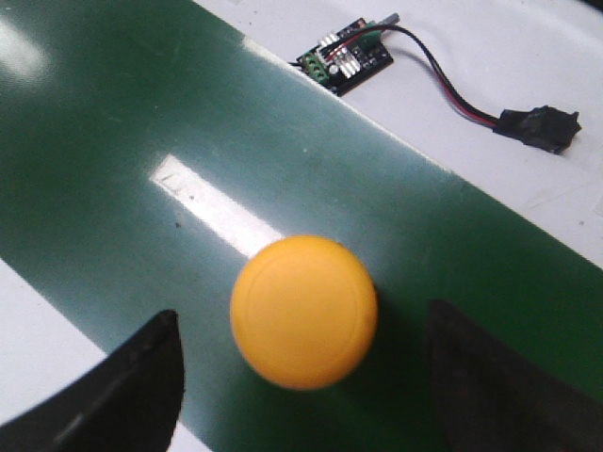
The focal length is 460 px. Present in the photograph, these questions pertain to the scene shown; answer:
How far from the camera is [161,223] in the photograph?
20.3 cm

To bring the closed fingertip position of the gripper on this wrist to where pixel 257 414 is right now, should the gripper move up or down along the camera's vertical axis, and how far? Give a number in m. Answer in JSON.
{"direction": "down", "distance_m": 0.047}

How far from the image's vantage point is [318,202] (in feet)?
0.651

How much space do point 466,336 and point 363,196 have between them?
10.9 centimetres

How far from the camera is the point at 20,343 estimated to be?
270mm

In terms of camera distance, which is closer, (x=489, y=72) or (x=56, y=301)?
(x=56, y=301)

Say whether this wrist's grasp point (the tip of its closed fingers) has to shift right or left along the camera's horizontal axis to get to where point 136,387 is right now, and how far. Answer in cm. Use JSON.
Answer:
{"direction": "left", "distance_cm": 3.3}

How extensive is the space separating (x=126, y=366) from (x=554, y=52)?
29.3cm

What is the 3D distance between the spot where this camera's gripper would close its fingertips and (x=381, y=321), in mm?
77

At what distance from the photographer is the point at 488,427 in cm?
8.3

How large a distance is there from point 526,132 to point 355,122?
115mm

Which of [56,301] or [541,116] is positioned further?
[541,116]

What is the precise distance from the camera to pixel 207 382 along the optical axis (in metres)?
0.188

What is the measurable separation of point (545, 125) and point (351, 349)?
0.649ft

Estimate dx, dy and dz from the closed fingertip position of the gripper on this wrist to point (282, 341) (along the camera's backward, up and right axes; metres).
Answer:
(-0.006, -0.002, -0.007)

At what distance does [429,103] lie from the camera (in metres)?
0.277

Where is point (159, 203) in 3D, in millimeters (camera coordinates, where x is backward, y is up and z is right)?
(-205, 5, -61)

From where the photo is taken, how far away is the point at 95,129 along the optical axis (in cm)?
21.5

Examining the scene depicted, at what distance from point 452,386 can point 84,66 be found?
212 millimetres

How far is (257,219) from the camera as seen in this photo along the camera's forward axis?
0.199m

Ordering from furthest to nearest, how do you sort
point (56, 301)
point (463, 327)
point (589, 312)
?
point (56, 301), point (589, 312), point (463, 327)

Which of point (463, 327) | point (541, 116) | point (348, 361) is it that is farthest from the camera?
point (541, 116)

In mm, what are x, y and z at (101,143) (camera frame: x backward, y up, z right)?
(-214, 33, -90)

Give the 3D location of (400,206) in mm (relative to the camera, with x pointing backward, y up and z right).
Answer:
(-195, 4, 43)

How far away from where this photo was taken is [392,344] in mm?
184

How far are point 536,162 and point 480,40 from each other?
0.270 feet
